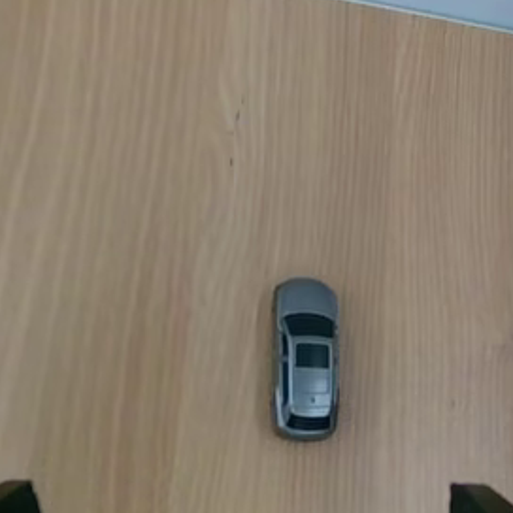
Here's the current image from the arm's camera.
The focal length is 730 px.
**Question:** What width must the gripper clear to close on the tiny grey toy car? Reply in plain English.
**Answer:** Best guess: 2.5cm.

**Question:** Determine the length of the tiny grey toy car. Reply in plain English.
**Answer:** Roughly 6.5cm at its longest.

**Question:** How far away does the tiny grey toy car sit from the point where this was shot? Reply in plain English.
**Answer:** About 30.0cm.

